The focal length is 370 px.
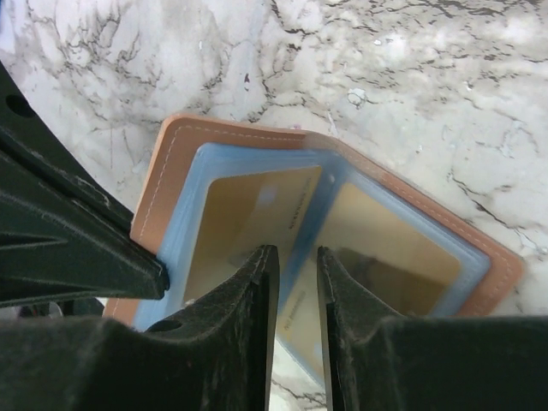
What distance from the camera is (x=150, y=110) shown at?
239mm

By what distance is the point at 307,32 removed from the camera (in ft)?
0.52

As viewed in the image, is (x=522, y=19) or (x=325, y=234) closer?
(x=522, y=19)

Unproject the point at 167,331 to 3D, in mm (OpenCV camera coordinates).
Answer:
(-20, 24, 71)

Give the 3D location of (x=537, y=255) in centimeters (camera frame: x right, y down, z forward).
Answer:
(8.5, 1.6, 11.2)

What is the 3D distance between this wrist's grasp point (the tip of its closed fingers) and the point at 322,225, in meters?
0.02

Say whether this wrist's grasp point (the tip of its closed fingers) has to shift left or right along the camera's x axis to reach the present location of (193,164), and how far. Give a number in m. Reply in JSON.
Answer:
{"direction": "left", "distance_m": 0.033}

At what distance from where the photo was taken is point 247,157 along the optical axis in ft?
0.41

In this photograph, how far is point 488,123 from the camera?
11.6cm

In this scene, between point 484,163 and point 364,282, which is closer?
point 484,163

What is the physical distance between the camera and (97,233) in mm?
130

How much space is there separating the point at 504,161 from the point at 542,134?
1.3 cm

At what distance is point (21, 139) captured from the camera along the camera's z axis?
132mm

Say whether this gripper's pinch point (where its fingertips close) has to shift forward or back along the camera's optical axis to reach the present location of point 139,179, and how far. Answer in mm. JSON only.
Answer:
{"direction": "forward", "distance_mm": 110}

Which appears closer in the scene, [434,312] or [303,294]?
[434,312]

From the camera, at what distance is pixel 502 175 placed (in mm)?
116

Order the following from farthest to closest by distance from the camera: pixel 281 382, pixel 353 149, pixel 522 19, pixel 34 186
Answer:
pixel 281 382, pixel 353 149, pixel 34 186, pixel 522 19

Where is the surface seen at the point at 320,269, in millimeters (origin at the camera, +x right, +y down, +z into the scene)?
(16, 21, 122)

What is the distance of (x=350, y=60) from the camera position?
0.478ft

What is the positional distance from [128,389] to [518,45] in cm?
13.3

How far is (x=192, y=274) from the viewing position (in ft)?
0.46

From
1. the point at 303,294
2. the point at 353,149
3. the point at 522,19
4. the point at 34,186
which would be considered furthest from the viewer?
the point at 303,294

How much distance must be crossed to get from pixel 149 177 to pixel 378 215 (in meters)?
0.08

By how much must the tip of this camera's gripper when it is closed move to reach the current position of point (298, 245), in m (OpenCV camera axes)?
(0.002, -0.002, 0.021)

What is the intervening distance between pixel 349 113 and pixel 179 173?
0.243 feet

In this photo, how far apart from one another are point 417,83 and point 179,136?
0.09m

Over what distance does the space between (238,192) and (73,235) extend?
5.7 cm
